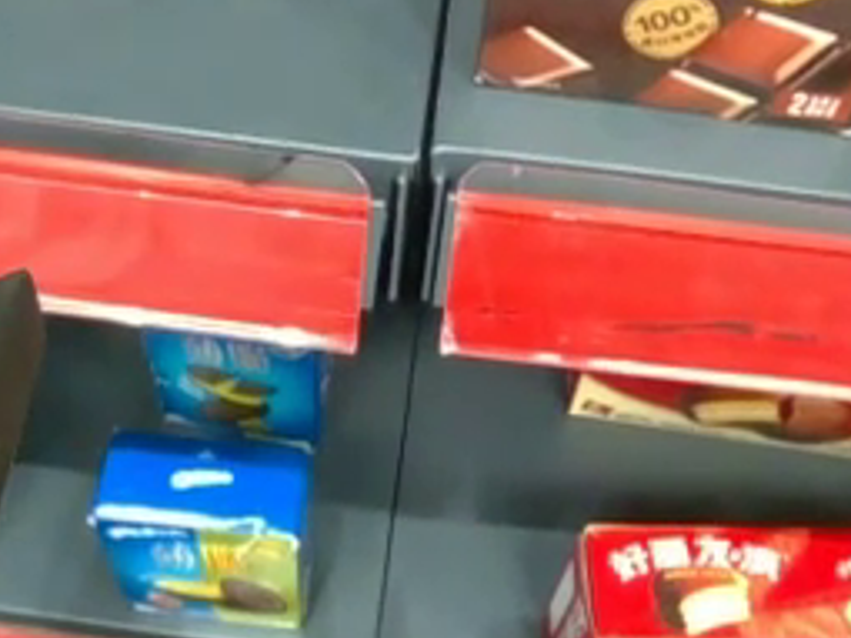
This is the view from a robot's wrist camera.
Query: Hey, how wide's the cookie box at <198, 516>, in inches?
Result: 3.8
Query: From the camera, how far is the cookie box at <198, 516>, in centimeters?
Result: 49.9
